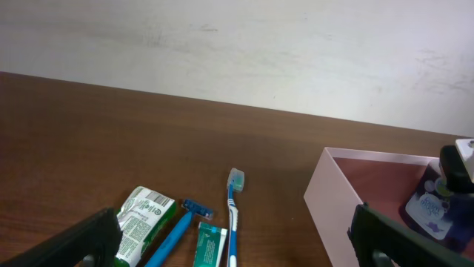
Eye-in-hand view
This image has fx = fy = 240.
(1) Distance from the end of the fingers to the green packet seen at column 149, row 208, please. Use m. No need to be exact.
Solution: 0.20 m
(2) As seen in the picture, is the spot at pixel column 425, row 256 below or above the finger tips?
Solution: Below
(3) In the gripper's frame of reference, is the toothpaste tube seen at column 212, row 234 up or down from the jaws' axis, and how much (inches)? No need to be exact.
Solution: 6 in down
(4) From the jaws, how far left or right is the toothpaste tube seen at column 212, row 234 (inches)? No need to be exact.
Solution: 1 in left
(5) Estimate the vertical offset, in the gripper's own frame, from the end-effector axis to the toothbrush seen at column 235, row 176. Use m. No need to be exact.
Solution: 0.14 m down
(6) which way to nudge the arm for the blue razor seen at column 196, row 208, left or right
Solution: Left
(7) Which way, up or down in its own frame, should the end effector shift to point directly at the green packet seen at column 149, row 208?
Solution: Down
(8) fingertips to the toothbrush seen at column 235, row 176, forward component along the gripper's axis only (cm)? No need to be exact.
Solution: 22 cm
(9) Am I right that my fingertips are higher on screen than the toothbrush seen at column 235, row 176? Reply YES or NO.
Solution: NO
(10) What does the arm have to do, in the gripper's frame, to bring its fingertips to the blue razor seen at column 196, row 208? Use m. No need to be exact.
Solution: 0.05 m left, 0.14 m down and 0.16 m forward
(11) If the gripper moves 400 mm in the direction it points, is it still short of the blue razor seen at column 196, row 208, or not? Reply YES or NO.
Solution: NO
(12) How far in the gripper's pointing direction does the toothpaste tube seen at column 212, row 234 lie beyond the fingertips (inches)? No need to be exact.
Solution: 5 in
